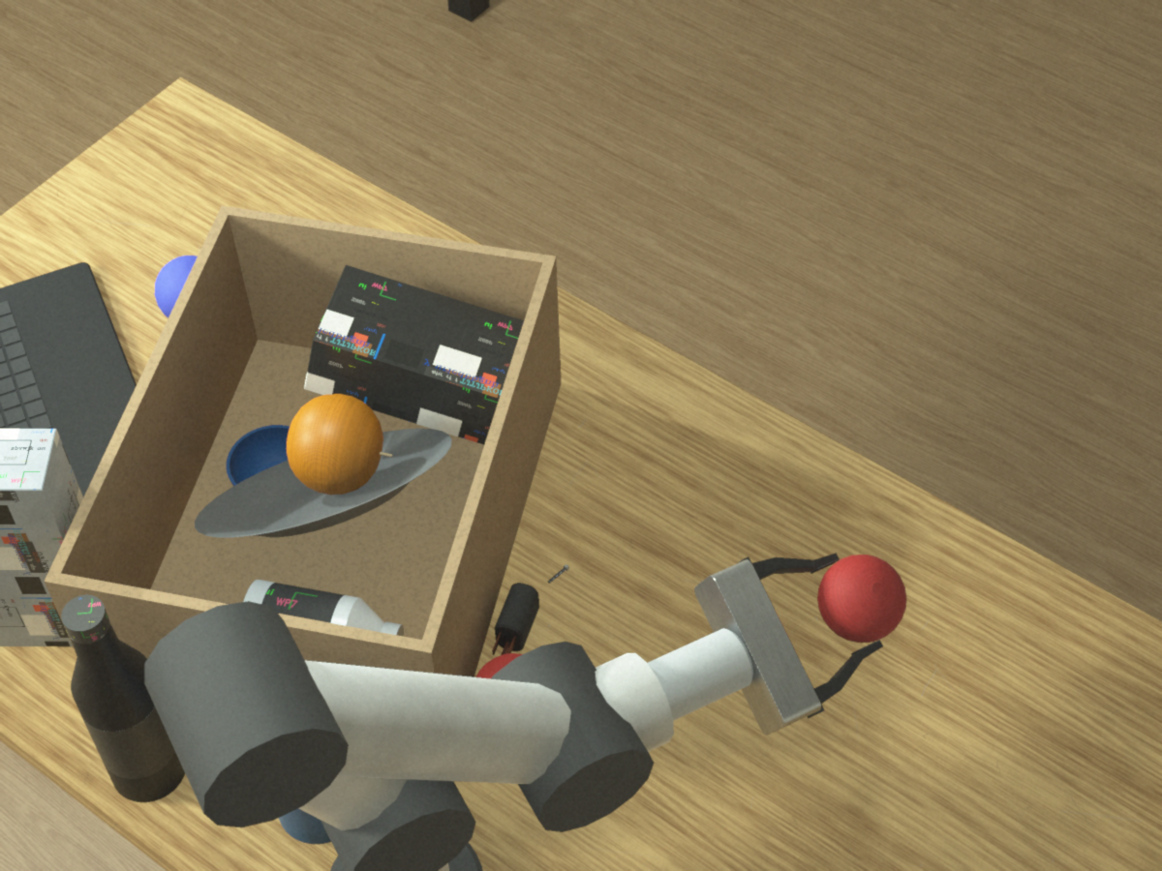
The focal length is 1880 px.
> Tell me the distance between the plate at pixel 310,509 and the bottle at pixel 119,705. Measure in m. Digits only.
0.24
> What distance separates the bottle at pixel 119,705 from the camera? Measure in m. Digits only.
1.37
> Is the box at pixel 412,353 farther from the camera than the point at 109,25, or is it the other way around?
point at 109,25
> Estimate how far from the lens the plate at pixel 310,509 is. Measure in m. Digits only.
1.53
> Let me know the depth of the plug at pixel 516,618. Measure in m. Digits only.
1.53
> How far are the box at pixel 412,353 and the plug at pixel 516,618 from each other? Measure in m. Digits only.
0.24
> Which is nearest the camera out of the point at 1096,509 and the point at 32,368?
point at 32,368
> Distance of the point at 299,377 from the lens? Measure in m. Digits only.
1.74
